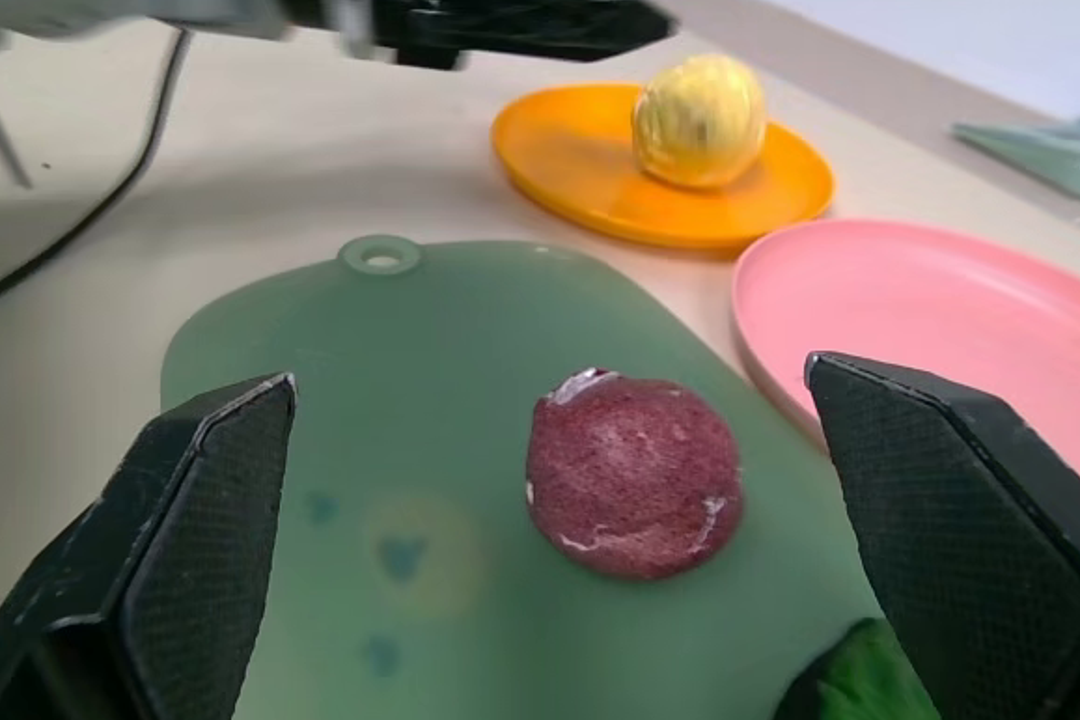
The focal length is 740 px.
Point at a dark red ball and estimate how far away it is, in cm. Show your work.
Pixel: (631, 465)
Opposite edges: (529, 462), (741, 492)
Apparent span = sqrt((741 - 529)^2 + (492 - 462)^2) = 214 px
Physical span ≈ 6.1 cm
Distance from the camera = focal length * physical span / apparent span = 740 * 6.1 / 214 = 21.1 cm
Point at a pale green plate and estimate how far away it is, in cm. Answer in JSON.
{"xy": [441, 657], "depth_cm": 19.7}
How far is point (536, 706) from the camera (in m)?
0.189
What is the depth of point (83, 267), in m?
0.322
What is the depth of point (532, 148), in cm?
44.8
